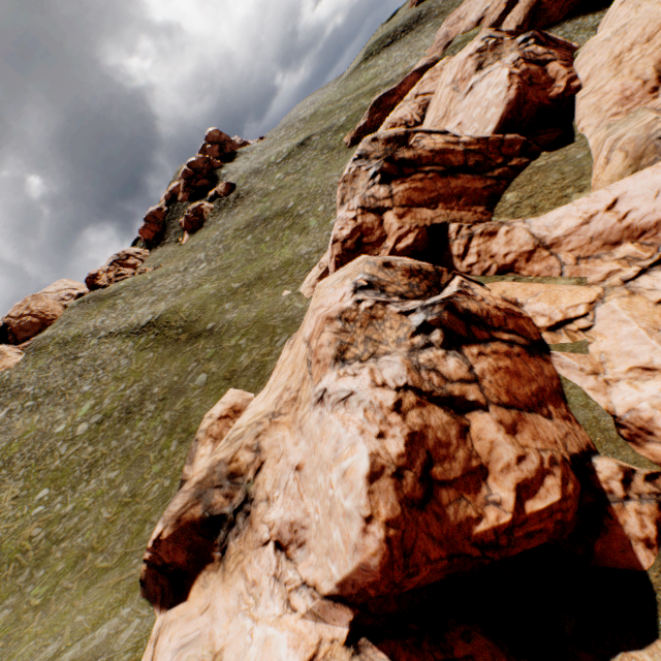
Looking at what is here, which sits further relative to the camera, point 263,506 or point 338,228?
point 338,228

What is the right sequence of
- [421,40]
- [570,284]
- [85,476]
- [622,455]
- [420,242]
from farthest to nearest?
[421,40] → [85,476] → [420,242] → [570,284] → [622,455]

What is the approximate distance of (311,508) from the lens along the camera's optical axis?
12438 millimetres

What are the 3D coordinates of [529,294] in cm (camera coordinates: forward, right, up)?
(1669, 1004, 180)

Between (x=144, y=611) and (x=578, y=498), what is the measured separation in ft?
61.7

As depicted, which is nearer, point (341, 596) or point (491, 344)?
point (341, 596)

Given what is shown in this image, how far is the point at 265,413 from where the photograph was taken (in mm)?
17672

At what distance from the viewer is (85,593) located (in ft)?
56.9

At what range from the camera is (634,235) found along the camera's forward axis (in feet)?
48.6

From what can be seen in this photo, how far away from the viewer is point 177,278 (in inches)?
1852

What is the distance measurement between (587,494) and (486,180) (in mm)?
20470

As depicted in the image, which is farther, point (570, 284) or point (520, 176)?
point (520, 176)

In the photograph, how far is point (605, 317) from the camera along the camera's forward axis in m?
14.0

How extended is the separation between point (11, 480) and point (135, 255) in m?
44.9

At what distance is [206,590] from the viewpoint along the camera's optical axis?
1430 cm

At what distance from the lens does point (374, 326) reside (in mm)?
13633

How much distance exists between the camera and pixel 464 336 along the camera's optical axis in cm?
1289

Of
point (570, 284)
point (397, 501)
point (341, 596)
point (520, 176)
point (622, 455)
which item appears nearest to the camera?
point (397, 501)

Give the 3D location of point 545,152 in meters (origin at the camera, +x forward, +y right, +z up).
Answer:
(23.45, 15.28, 12.64)

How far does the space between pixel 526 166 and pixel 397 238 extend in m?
11.0

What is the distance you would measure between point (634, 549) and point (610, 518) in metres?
0.85

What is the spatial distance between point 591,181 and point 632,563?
1940 cm

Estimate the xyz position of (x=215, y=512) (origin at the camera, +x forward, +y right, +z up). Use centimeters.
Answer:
(1559, -543, -860)
